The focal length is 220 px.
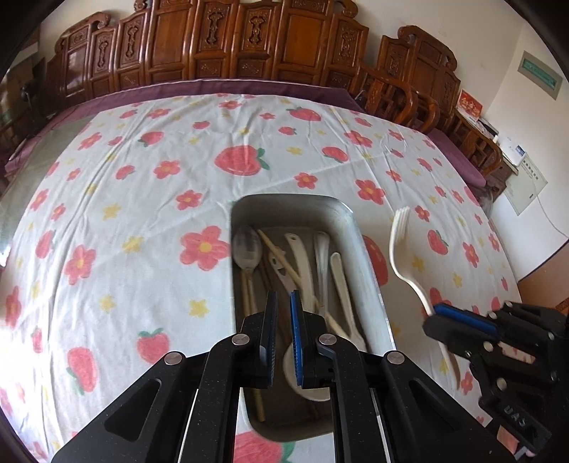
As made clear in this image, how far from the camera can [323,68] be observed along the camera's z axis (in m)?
0.883

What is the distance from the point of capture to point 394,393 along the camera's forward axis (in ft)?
0.164

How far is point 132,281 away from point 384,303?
27.9 centimetres

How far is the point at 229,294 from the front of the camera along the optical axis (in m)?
0.203

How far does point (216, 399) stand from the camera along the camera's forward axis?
5.0 centimetres

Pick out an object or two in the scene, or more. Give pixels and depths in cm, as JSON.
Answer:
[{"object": "strawberry tablecloth", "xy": [142, 177], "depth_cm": 26.5}]

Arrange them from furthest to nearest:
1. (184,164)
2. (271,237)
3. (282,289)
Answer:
(184,164) → (271,237) → (282,289)

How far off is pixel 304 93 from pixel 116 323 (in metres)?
1.051

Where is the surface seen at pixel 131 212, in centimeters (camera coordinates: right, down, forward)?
(-19.8, -3.8, 23.1)

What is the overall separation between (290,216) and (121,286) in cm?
20.1

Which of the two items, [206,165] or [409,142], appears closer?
[206,165]

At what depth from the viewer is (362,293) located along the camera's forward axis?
0.636 ft

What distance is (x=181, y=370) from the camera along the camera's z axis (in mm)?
61

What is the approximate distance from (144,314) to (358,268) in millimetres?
215

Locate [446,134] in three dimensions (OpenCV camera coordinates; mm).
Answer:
(1168, -776, 1112)

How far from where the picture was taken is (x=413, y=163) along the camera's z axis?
0.430 meters

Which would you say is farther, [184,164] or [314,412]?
[184,164]

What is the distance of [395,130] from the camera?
0.531 m
